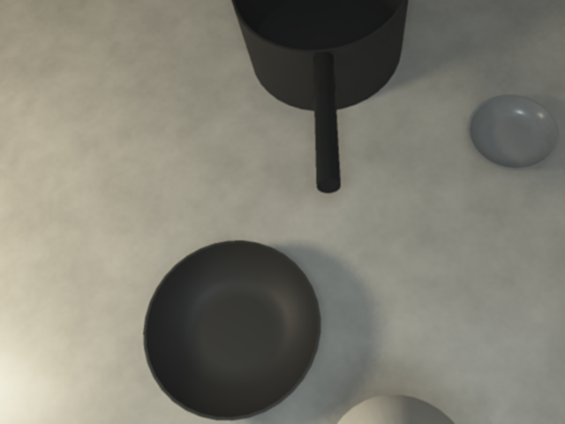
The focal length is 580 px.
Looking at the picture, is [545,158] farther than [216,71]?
No

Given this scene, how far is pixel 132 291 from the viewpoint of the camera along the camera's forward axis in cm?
64.5

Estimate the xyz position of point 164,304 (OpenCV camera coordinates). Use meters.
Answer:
(-0.124, 0.097, 0.607)

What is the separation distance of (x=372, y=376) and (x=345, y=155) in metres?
0.25

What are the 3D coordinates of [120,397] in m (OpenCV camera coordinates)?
(-0.168, 0.193, 0.600)

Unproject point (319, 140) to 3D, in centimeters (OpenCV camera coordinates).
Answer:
(3.4, -6.6, 53.6)

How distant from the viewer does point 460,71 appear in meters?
0.70

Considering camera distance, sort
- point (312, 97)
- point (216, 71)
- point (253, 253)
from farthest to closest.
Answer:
point (216, 71) > point (312, 97) > point (253, 253)

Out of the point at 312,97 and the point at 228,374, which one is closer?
the point at 228,374

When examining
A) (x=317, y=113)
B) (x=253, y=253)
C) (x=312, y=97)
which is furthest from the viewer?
(x=312, y=97)

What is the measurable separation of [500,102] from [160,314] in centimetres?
44.9

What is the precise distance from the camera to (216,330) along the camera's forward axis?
61.1 centimetres

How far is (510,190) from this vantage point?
2.086 ft

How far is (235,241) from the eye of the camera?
61.2 centimetres

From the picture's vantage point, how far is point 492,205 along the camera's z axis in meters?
0.63

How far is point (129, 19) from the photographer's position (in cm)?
80.8

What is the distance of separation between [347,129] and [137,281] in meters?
0.30

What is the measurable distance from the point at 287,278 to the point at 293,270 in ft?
0.05

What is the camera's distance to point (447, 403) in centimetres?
55.8

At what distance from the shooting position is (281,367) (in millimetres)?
580

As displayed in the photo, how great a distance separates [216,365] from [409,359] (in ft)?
0.64

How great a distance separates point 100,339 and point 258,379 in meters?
0.18
